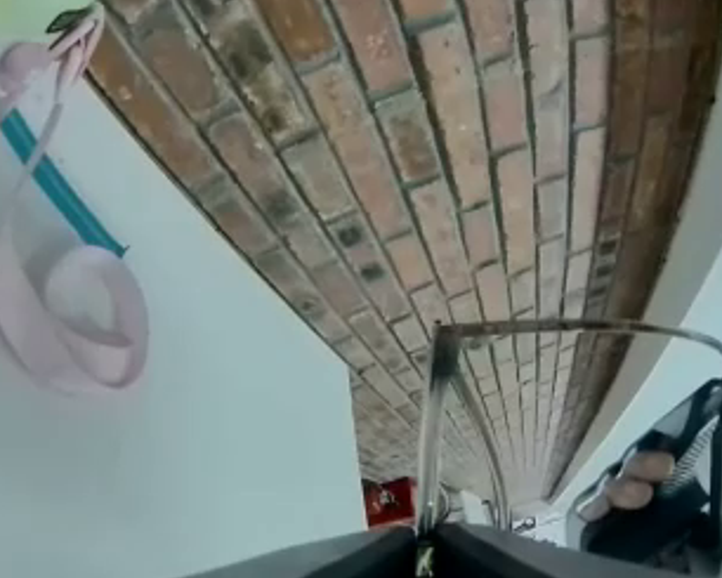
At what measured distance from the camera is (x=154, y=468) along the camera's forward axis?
25.7 centimetres

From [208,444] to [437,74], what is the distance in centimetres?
44.6

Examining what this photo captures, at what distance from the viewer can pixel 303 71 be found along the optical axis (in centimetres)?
35.1

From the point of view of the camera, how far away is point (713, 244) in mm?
401

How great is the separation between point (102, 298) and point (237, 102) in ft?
0.76

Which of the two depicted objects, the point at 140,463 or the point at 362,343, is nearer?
the point at 140,463

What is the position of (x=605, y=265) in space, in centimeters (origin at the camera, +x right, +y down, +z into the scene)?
(48.3, -6.5, 61.7)

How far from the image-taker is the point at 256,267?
0.53 metres

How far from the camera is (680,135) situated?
0.41m

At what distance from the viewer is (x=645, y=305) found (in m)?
0.72

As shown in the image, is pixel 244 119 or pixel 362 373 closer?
pixel 244 119

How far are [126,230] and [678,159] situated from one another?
0.74m

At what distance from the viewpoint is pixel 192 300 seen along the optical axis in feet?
1.26

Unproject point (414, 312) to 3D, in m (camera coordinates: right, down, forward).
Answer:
(0.097, 0.042, 0.655)

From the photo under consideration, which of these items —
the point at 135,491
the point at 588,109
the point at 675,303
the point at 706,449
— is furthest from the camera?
the point at 675,303

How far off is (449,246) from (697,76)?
1.467ft

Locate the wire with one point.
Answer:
[430,430]

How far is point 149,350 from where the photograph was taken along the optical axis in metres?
0.30
